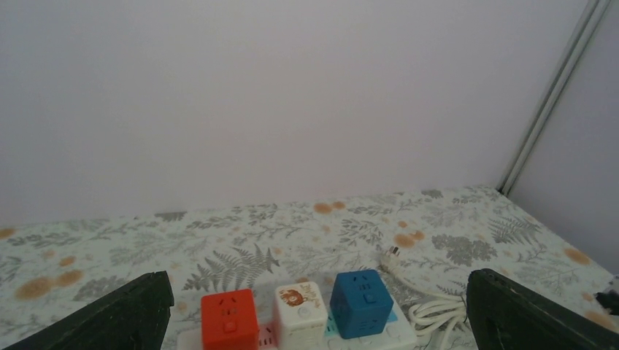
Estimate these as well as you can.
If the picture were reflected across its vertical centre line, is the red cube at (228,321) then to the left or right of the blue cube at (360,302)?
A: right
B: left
A

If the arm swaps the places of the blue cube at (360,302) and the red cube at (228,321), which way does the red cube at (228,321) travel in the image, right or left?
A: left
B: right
B

